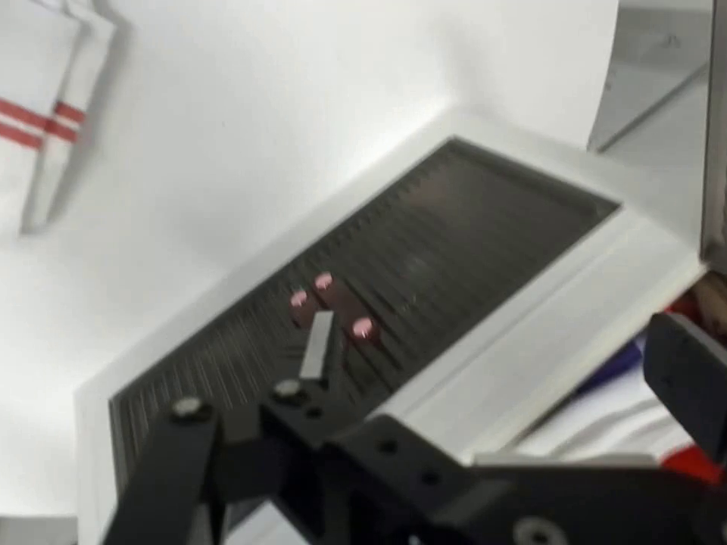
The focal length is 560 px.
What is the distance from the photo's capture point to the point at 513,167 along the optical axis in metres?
0.415

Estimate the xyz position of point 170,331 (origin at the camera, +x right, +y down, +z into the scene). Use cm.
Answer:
(-16.5, 5.1, 48.4)

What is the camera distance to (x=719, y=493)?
7.8cm

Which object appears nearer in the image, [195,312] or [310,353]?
[310,353]

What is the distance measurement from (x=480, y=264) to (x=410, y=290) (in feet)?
0.166

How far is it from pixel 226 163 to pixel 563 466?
0.414 metres

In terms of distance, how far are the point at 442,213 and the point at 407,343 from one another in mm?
118

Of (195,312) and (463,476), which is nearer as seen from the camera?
(463,476)

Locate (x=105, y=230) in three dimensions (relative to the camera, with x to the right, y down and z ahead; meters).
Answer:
(-0.204, -0.033, 0.449)

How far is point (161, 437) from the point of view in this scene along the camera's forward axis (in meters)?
0.100

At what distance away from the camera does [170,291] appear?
1.608 feet

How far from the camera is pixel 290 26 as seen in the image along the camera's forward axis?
0.438 meters

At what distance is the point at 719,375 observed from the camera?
0.413 feet

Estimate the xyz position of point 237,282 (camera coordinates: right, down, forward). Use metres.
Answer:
(-0.109, 0.009, 0.485)

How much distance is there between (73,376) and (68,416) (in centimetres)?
4.2

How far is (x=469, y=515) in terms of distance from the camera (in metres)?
0.075

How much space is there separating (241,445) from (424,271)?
287 millimetres

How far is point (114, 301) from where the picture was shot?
475 millimetres

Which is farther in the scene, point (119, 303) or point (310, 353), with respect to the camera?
point (119, 303)

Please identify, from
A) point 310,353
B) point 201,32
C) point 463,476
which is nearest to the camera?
point 463,476

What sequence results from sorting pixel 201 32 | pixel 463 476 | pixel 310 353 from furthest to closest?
pixel 201 32 > pixel 310 353 > pixel 463 476

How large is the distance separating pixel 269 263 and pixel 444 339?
20.2 centimetres

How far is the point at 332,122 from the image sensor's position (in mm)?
483
